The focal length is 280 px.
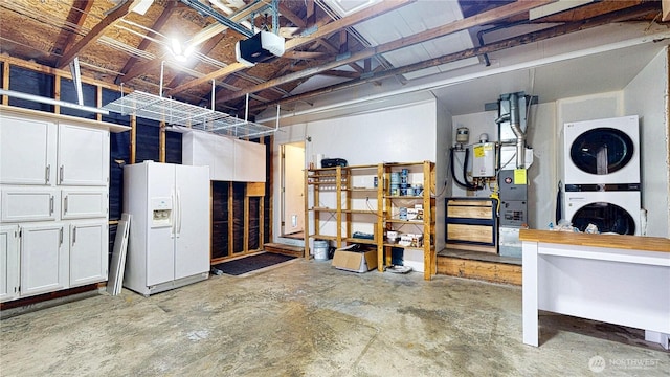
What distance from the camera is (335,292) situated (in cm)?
372

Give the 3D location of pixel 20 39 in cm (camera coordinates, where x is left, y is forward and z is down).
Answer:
(360, 316, -171)

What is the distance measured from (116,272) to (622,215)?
21.8 feet

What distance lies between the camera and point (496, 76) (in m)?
3.69

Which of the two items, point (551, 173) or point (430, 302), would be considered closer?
point (430, 302)

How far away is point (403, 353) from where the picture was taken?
7.64 feet

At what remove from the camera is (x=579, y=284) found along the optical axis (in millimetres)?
2535

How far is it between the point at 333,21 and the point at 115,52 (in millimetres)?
3085

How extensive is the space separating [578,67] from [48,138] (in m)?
6.39

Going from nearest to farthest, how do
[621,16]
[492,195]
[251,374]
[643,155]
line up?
[251,374]
[621,16]
[643,155]
[492,195]

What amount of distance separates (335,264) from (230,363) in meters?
2.73

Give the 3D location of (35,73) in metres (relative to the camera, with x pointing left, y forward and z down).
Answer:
(3.76, 3.46, -1.44)

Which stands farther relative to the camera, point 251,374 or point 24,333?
point 24,333

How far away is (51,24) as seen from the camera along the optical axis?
3014mm

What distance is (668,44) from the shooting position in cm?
280

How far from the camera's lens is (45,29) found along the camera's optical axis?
3.15 m

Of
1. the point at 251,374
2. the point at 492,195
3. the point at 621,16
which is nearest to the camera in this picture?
the point at 251,374

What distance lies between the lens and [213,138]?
16.5ft

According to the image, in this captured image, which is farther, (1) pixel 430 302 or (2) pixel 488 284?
(2) pixel 488 284

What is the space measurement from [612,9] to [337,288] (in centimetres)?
435

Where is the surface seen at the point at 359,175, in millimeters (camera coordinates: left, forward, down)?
(-474, 5316, -252)

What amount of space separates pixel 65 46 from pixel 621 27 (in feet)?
20.7

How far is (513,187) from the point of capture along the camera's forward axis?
4.32 metres
